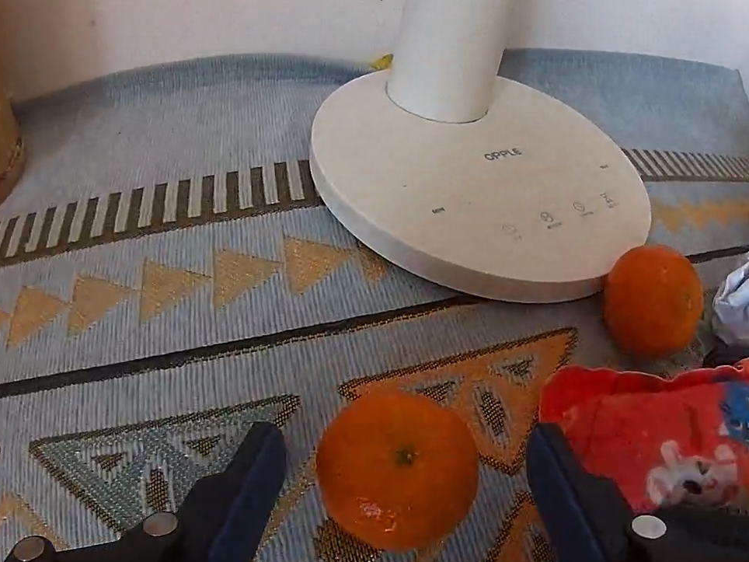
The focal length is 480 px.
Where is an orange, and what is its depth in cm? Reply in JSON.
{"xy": [398, 471], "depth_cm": 9.7}
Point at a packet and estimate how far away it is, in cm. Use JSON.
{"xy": [672, 442], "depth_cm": 11.1}
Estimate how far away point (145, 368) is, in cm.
13.1
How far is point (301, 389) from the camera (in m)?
0.137
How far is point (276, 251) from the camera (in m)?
0.166
